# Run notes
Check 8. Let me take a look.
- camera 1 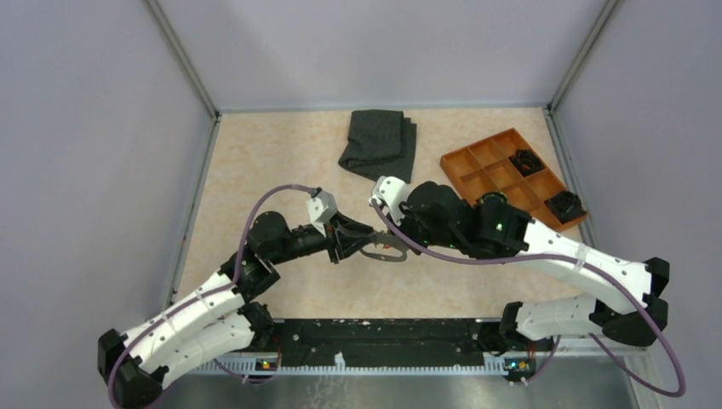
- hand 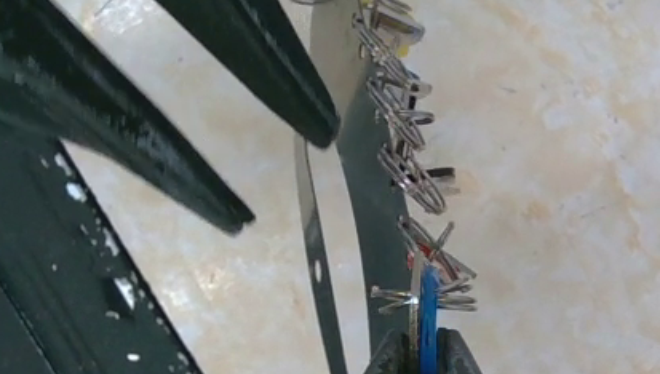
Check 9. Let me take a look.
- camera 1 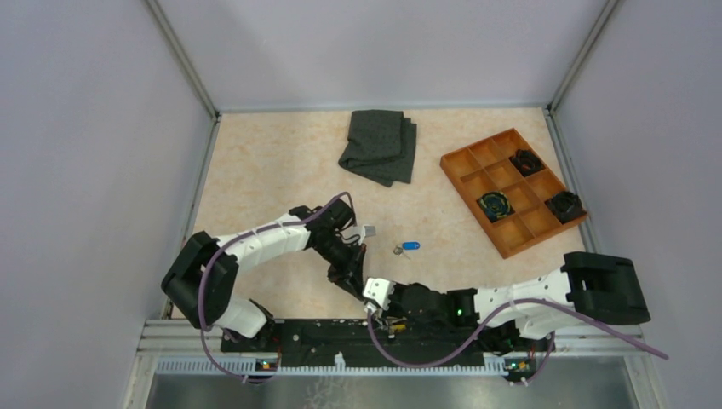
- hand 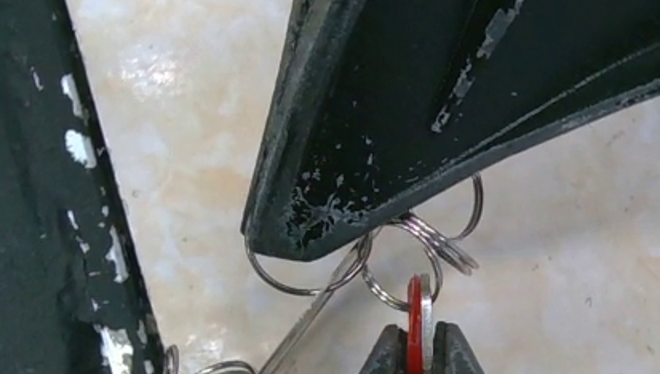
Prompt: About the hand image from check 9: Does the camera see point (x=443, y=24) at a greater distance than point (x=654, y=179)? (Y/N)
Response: N

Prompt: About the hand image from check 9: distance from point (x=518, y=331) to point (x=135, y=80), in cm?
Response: 14.2 cm

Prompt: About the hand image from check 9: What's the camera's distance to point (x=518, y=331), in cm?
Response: 21.7 cm

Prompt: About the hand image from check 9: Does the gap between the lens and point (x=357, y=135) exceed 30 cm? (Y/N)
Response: N

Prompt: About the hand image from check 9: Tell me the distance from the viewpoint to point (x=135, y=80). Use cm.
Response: 22.2 cm

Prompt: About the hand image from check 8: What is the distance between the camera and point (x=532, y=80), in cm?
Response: 39.3 cm

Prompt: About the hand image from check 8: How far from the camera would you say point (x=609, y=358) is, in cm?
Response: 37.8 cm

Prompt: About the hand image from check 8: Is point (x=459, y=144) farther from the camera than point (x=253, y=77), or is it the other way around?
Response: point (x=459, y=144)

